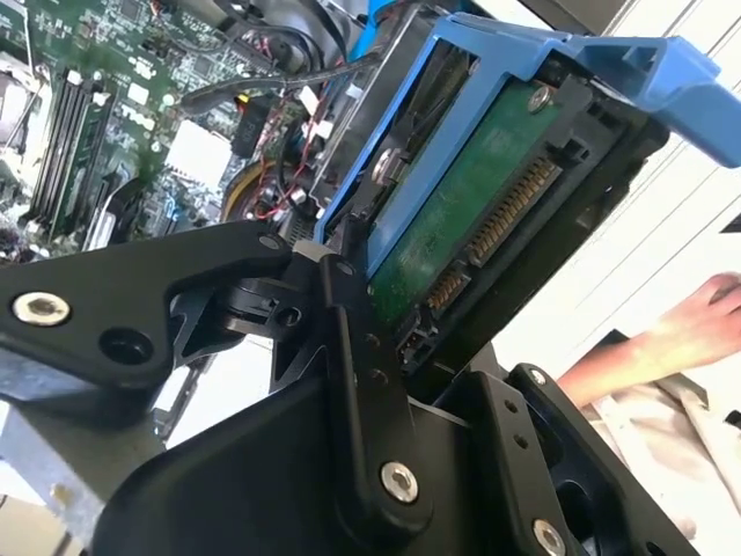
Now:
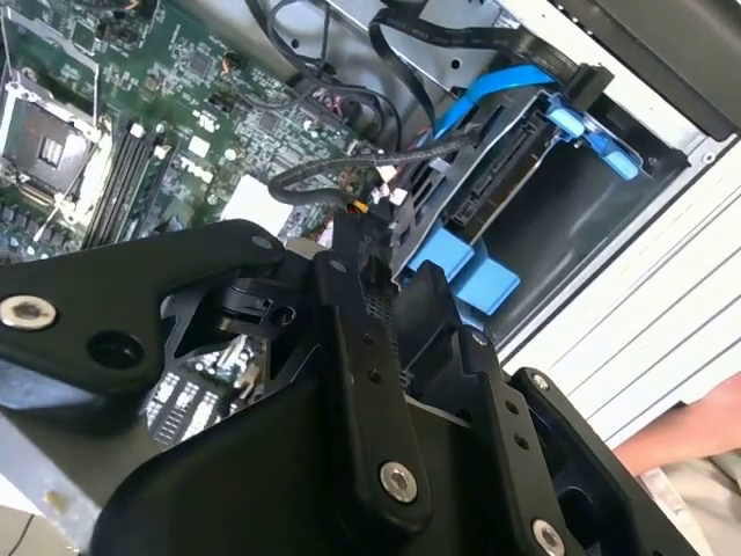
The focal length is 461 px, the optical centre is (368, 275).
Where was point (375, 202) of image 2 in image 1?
[305, 136]
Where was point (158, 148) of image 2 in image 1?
[96, 95]
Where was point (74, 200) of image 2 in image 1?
[20, 153]
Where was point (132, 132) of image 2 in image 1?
[69, 79]
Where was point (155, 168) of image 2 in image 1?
[96, 115]
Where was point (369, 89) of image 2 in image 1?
[295, 28]
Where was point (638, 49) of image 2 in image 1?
out of view
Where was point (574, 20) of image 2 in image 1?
out of view
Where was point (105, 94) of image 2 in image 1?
[40, 42]
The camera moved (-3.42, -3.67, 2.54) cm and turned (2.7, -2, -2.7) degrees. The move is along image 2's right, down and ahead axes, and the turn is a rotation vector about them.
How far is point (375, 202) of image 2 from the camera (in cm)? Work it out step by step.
Same point in image 1: (305, 136)
Lens distortion: small
Corrected for the turn = (305, 136) rotated by (-2.7, 2, 2.7) degrees = (328, 157)
Disparity in x = 328 - 375 = -47 px
Pixels from centre = 328 - 368 = -40 px
Depth = (focal length · move right - pixels from centre · move ahead) / disparity = (461 · (-3.42) - (-40) · 2.54) / (-47) = (-1576.62 - (-101.6)) / (-47) = -1475.02 / (-47) = 31.4 cm
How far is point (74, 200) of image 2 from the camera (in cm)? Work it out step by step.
Same point in image 1: (20, 153)
Lens distortion: small
Corrected for the turn = (20, 153) rotated by (-2.7, 2, 2.7) degrees = (54, 163)
Disparity in y = 163 - 200 = -37 px
Pixels from centre = 163 - 275 = -112 px
Depth = (focal length · move down - pixels from centre · move ahead) / disparity = (461 · (-3.67) - (-112) · 2.54) / (-37) = (-1691.87 - (-284.48)) / (-37) = -1407.39 / (-37) = 38.0 cm
